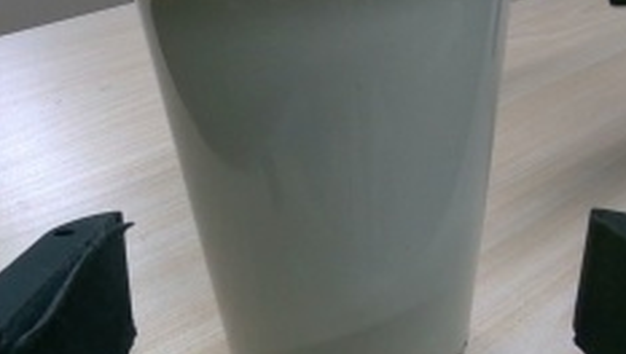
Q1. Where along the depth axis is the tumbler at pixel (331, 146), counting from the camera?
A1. 117mm

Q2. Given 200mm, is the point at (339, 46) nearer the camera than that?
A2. Yes

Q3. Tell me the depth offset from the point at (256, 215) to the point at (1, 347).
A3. -67mm

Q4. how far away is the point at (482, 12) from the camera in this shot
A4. 114mm

